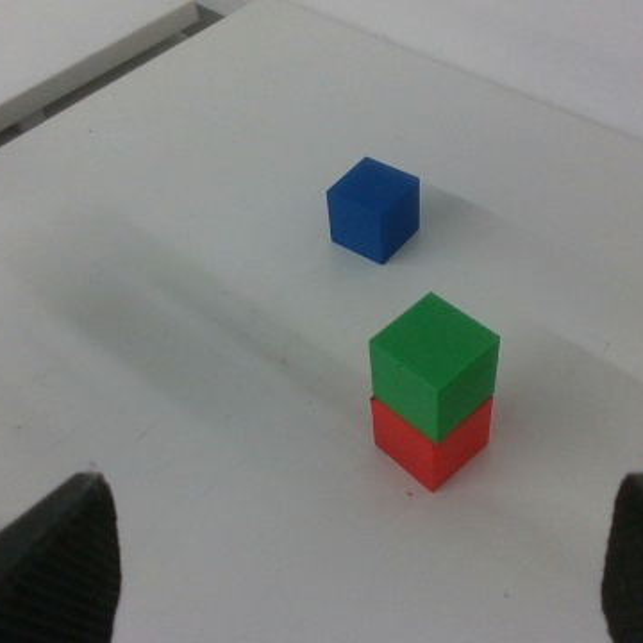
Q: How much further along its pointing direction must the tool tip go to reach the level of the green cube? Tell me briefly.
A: 29.4 cm forward.
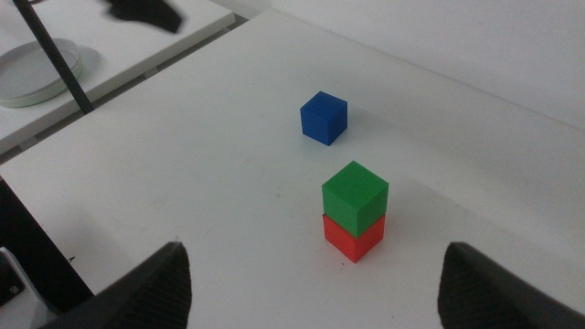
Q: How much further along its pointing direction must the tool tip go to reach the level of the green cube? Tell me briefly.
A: 29.1 cm forward.
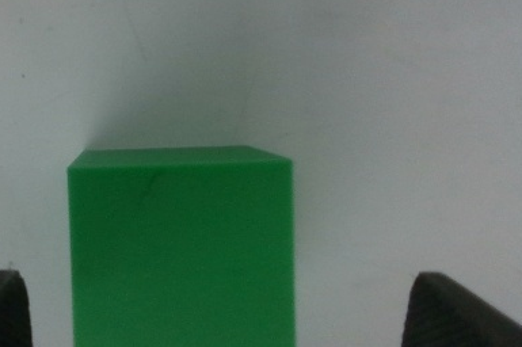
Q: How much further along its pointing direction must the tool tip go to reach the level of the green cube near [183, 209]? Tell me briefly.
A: 2.4 cm forward.
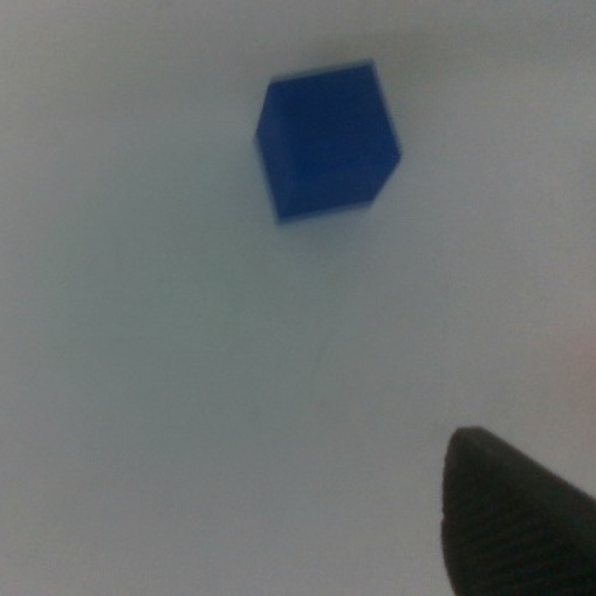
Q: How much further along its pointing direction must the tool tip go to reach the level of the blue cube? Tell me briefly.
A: 24.1 cm forward.
